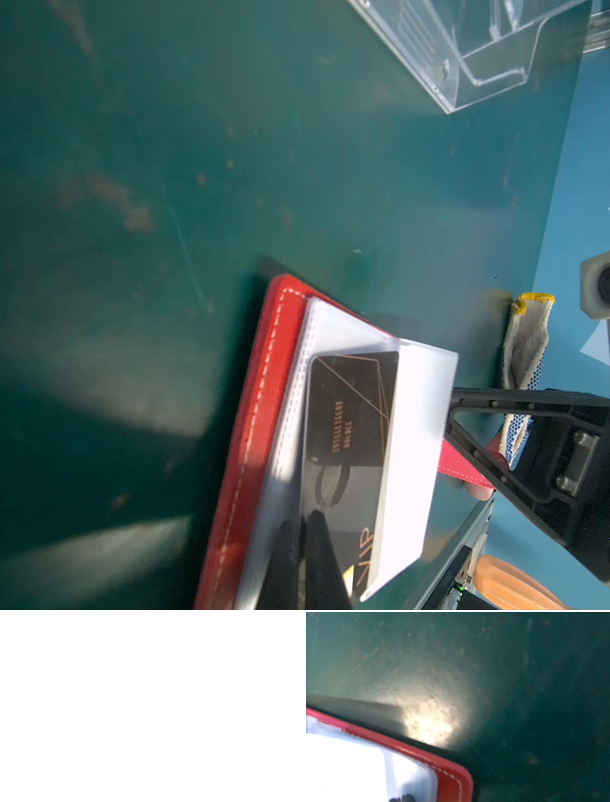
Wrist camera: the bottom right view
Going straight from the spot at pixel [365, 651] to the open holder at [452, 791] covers 6 cm.
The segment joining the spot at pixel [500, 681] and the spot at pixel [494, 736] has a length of 2 cm.
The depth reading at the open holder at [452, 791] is 9 cm.
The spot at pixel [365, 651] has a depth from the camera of 9 cm.
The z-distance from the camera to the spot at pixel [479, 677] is 8 cm.
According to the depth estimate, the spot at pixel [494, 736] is 8 cm from the camera.
